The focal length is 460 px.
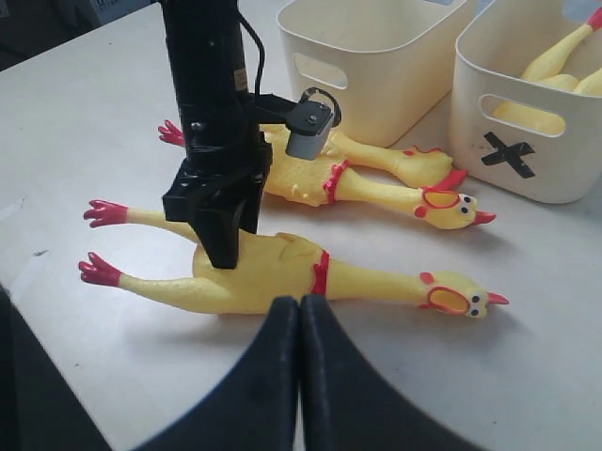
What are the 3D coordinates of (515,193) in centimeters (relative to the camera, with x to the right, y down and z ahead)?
(23.5, -1.5, 50.8)

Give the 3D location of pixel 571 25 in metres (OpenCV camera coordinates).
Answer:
(0.332, -0.221, 0.570)

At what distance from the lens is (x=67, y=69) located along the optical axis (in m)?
0.823

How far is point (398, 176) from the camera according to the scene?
0.534 meters

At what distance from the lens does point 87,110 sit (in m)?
0.723

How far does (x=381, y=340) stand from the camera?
16.20 inches

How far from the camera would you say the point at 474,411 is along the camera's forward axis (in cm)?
36.4

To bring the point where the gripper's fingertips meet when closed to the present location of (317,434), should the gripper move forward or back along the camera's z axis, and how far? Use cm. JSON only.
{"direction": "back", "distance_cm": 5.4}

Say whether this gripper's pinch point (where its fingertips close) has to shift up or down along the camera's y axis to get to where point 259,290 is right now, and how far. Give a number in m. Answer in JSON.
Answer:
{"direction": "down", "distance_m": 0.040}

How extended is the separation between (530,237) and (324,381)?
1.491ft

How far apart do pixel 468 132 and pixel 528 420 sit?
0.278 meters

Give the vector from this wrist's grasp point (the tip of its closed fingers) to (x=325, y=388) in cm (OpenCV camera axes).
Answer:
(0.5, -0.2, -4.4)

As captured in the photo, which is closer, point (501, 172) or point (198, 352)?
point (198, 352)

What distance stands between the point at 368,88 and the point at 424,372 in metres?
0.293

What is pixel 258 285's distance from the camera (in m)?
0.396

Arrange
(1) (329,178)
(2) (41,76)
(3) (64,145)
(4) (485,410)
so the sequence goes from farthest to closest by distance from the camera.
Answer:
(2) (41,76)
(3) (64,145)
(1) (329,178)
(4) (485,410)

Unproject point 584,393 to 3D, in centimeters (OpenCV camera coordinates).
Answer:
(22.2, 14.6, 36.4)

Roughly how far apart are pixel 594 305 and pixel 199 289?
346mm

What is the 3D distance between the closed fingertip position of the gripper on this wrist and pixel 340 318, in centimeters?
32.1

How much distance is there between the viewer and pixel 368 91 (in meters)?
0.510

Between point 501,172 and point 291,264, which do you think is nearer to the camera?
point 291,264

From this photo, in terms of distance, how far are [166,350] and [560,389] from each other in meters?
0.332

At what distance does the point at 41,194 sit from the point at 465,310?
1.708ft

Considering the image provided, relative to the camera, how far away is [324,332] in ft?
0.312

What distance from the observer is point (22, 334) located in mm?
457

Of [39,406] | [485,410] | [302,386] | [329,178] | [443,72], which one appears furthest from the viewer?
[443,72]

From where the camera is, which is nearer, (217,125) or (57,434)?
(217,125)
